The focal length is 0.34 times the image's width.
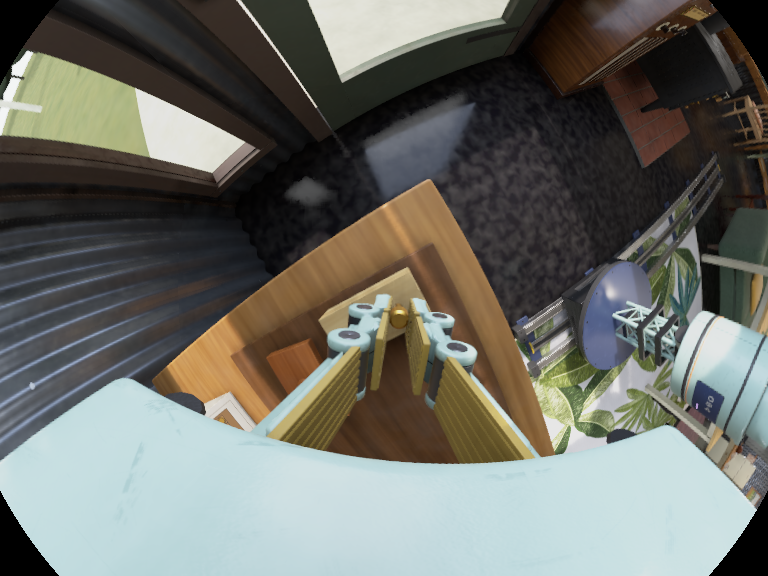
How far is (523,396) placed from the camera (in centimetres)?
30.8

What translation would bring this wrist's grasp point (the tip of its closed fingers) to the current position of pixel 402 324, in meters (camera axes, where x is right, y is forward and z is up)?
(0.003, 0.009, -0.001)

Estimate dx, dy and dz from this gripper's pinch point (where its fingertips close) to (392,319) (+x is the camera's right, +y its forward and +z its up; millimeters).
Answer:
(-5, 8, 3)

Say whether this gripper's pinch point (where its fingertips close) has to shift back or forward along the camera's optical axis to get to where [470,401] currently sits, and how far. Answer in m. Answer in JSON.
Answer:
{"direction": "back", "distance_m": 0.112}

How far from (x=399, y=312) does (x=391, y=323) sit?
0.011m

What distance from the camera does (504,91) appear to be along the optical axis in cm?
87.1

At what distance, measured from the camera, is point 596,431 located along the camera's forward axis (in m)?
1.211

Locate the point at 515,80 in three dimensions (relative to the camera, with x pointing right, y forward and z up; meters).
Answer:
(0.622, 0.851, 0.981)

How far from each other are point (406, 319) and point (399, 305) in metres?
0.035

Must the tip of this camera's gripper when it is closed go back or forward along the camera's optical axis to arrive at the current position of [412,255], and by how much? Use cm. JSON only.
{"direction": "forward", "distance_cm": 7.0}

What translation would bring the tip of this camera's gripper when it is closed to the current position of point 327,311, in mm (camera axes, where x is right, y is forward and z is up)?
(-72, 77, 3)

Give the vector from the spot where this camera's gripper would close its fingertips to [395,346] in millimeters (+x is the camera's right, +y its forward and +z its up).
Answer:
(2, 92, -38)

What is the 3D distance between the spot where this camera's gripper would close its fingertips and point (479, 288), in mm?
130

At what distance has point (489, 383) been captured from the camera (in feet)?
0.967

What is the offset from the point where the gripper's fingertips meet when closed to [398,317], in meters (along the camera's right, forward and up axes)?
(0.000, 0.008, 0.004)

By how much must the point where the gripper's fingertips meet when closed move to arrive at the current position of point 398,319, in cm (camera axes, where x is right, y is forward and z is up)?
(0.0, 0.8, 0.3)

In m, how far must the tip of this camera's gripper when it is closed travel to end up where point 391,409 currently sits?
0.168

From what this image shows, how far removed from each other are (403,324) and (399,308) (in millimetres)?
14

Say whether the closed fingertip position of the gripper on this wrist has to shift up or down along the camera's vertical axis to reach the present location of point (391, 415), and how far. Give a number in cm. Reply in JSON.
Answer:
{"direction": "down", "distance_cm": 13.7}

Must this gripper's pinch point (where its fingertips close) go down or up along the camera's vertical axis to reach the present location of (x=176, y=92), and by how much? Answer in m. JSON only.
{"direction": "up", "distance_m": 0.429}
